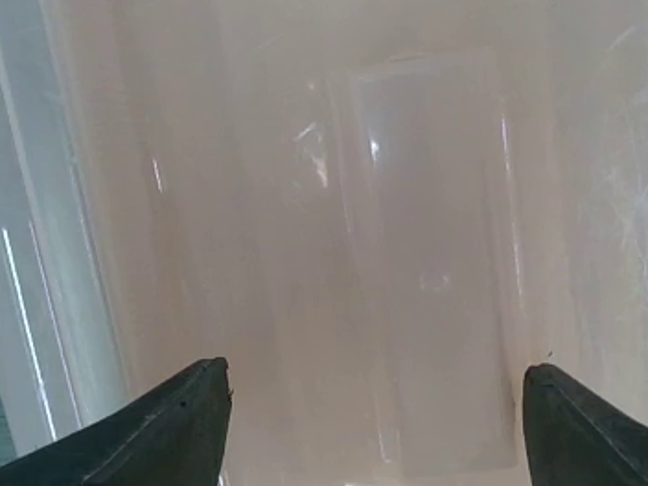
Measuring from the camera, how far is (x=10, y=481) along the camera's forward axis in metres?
0.087

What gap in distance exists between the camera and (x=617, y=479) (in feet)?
0.280

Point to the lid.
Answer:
(422, 194)

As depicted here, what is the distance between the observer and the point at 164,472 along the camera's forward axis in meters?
0.110

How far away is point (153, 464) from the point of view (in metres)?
0.105

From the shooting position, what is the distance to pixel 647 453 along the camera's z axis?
0.293 ft

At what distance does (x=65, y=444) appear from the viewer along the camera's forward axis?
0.327 ft

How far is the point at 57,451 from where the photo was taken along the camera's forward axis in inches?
3.83

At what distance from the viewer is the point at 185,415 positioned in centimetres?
12.1
